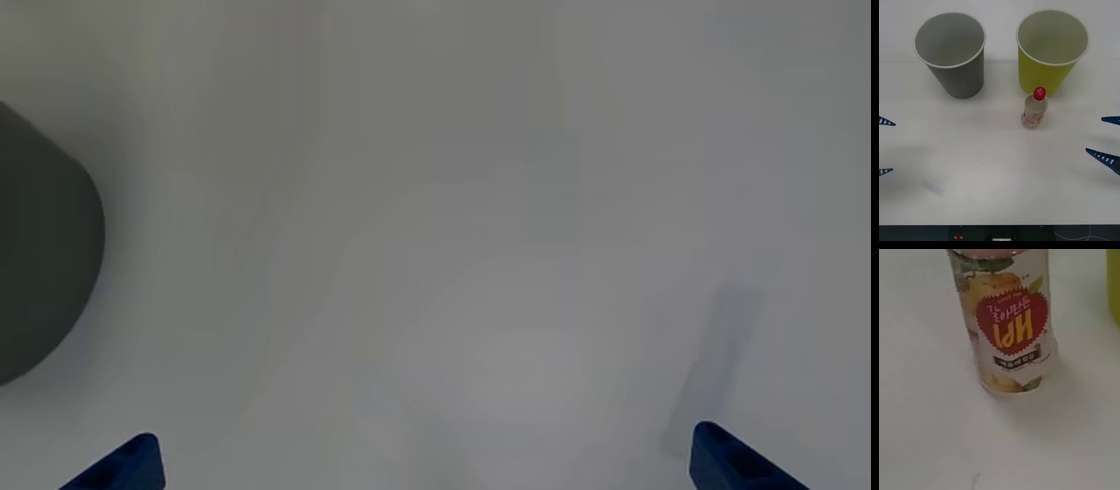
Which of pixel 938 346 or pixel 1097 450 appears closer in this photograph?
pixel 1097 450

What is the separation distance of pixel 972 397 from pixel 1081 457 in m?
0.101

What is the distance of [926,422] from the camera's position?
0.351 m

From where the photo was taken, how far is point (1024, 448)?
1.088 feet

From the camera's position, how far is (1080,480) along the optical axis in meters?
0.313

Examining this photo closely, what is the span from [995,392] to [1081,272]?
7.27 inches

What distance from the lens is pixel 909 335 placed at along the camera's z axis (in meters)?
0.419

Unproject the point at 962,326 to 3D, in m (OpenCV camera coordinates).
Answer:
(-0.035, -0.041, 0.424)

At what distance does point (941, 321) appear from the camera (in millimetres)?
429

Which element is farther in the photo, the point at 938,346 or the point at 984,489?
the point at 938,346

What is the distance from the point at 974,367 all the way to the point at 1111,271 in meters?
0.141

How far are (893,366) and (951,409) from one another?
0.074m

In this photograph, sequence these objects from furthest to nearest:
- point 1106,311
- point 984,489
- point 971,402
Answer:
point 1106,311, point 971,402, point 984,489

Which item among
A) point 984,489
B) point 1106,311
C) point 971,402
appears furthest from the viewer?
point 1106,311

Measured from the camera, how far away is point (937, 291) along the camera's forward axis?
1.510 ft

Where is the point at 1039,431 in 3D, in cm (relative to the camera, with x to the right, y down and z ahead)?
(3.0, 4.7, 34.1)

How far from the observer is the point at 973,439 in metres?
0.339

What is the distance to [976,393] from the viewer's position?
369 millimetres

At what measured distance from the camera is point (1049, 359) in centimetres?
33.9

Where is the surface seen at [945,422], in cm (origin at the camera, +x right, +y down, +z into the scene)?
(-4.3, 4.2, 35.0)

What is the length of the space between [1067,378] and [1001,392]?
62mm

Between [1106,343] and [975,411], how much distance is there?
0.134 meters
